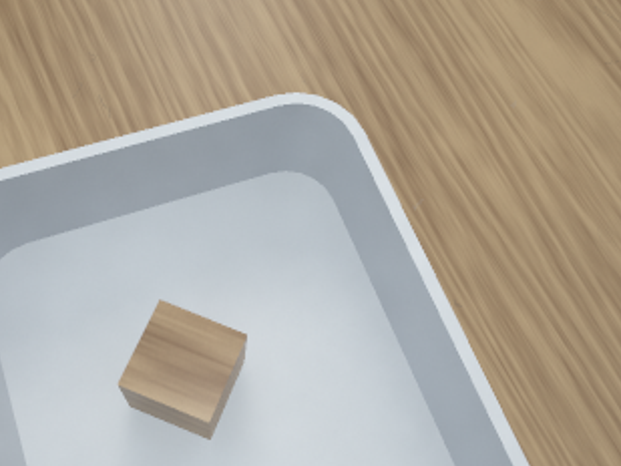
### If I'm looking through this camera, how far away is the block at (x=183, y=368), in millimetres? Tell me briefly.
The depth is 196 millimeters.

### If I'm looking through this camera, how far away is the surface at (x=535, y=155), in millimetres? Tell me briefly.
The depth is 291 millimeters.

### If I'm looking through this camera, how far away is the surface at (x=284, y=151), in millimetres? Tell me briefly.
The depth is 256 millimeters.

### If I'm looking through this camera, how far away is the surface at (x=338, y=316), in millimetres? Tell me briefly.
The depth is 243 millimeters.

